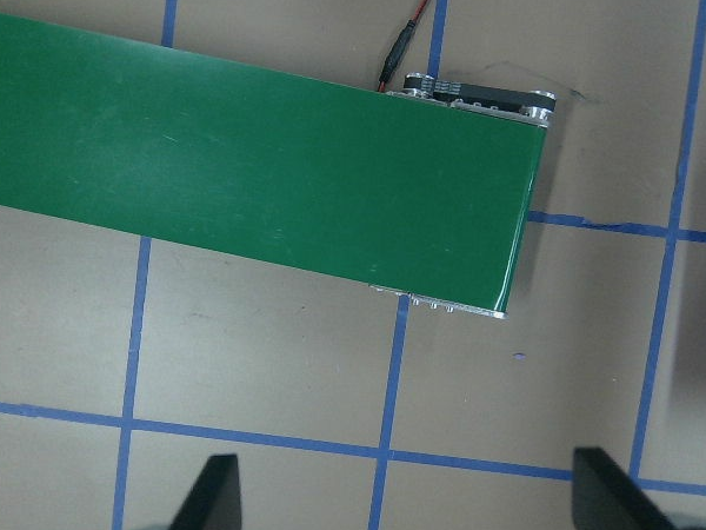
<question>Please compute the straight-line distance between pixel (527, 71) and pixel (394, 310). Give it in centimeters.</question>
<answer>Roughly 25 centimeters in a straight line.</answer>
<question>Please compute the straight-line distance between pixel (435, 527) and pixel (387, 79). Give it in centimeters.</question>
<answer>Roughly 42 centimeters in a straight line.</answer>
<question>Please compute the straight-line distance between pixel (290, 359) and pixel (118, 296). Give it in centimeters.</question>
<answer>Roughly 17 centimeters in a straight line.</answer>
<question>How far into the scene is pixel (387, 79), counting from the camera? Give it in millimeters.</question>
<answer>Maybe 488 millimeters.</answer>
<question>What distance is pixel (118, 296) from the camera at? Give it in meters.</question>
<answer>Roughly 0.51 meters.</answer>
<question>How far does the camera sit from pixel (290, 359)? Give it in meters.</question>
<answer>0.51 meters from the camera.</answer>
